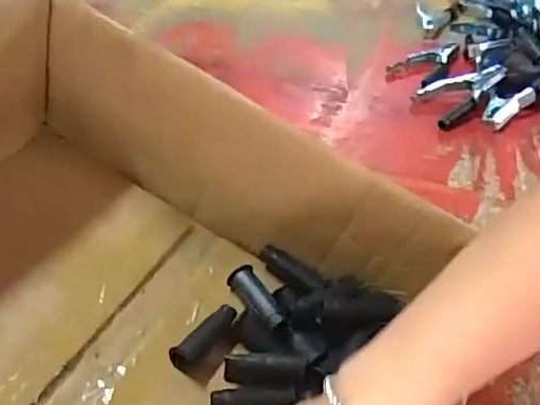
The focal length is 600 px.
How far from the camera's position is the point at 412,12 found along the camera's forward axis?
1153 millimetres

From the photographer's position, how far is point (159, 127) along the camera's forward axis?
49.0 centimetres

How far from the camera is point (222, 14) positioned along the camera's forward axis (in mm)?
1154

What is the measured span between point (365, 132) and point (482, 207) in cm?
19.3

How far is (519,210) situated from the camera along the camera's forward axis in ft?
1.047

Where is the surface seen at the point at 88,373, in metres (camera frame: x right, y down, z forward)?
(-0.132, 0.124, 0.427)

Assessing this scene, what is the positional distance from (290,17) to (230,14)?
11.5 cm

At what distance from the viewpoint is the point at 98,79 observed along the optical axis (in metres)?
0.487

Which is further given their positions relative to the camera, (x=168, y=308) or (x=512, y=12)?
(x=512, y=12)

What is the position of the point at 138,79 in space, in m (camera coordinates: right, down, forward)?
(-0.103, -0.097, 0.466)

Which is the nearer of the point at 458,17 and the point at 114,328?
the point at 114,328

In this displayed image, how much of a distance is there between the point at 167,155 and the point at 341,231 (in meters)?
0.161

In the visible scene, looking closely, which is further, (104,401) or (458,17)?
(458,17)

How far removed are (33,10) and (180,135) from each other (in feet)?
0.477

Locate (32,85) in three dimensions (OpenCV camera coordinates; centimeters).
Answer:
(-19.8, -9.7, 49.0)

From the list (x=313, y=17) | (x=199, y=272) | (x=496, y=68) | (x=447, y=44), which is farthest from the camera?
(x=313, y=17)

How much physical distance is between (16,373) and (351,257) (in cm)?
26.4

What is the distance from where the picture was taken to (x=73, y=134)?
21.53 inches

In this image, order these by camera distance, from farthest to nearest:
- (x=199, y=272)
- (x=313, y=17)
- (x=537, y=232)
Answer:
1. (x=313, y=17)
2. (x=199, y=272)
3. (x=537, y=232)

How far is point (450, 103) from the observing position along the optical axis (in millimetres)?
881

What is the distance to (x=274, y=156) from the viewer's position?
17.96 inches

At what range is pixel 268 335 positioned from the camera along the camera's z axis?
1.566 feet

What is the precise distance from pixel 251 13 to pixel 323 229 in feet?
2.538
